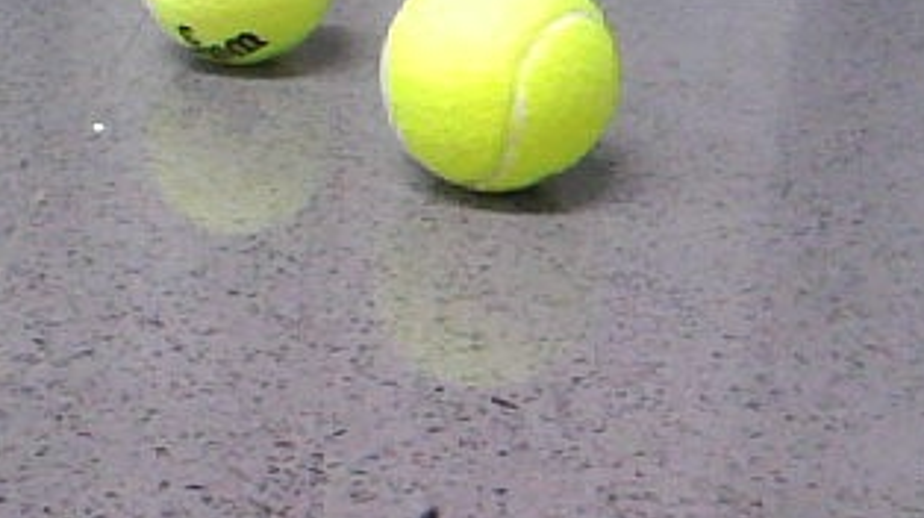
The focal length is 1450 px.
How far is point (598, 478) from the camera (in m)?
0.29
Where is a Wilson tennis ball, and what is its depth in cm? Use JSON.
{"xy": [498, 72], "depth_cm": 38.7}
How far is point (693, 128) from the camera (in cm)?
48.5
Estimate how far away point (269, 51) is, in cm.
51.0
